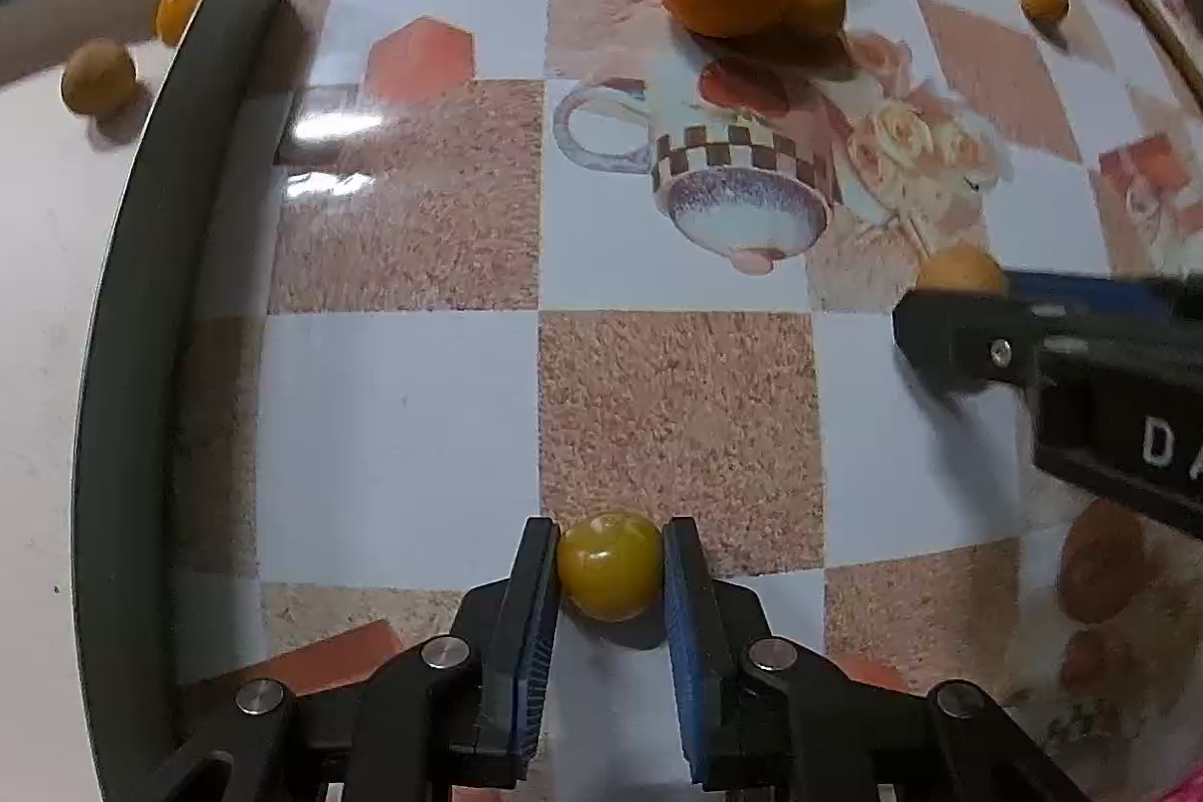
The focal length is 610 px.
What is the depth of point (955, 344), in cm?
11.6
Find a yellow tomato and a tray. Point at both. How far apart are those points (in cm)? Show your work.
Yellow tomato: at (609, 562), depth ≈ 10.7 cm
Tray: at (130, 317), depth ≈ 9.8 cm
Gap in the image plane ≈ 11.0 cm
Depth gap = 10.7 - 9.8 = 0.9 cm
Total distance = √(gap in the image plane² + depth gap²) = √(11.0² + 0.9²) = 11.0 cm
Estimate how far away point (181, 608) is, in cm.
11.3
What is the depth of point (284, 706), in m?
0.06
